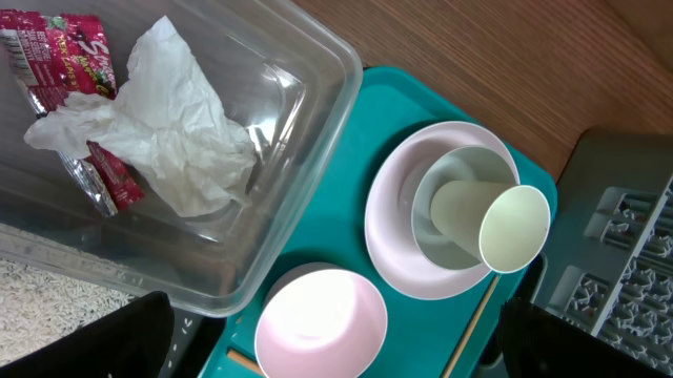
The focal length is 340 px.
1. In this picture, the tissue at x=162, y=126 is left of the gripper or right?
left
2. What's the lateral misalignment of the small bowl at x=323, y=319 relative to the jaws? (in centimeters)
1.4 to the left
3. Give the up/down error between the gripper's forward axis and the small bowl at x=323, y=319, measured in the wrist camera view. (in centimeters)
19.1 down
4. How far ahead, along the approach direction, is the tissue at x=162, y=126 from the gripper fingers? (in centimeters)
16.3
5. What is the projected distance from the fingertips to the small bowl at x=323, y=319 along the approach direction? (in centimeters)
17.5
